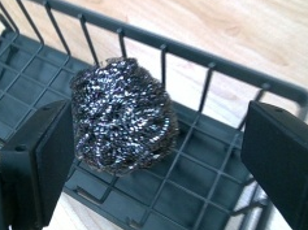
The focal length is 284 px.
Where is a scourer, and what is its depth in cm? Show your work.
Pixel: (123, 113)
Edges: (104, 67), (136, 170)
Apparent size = sqrt((136 - 104)**2 + (170 - 67)**2) = 108 px
True size ~ 5.2 cm
Distance from the camera = focal length * true size / apparent size = 284 * 5.2 / 108 = 13.7 cm
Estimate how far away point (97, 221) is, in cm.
20.7
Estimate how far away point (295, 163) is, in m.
0.073
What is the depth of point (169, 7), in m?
0.291
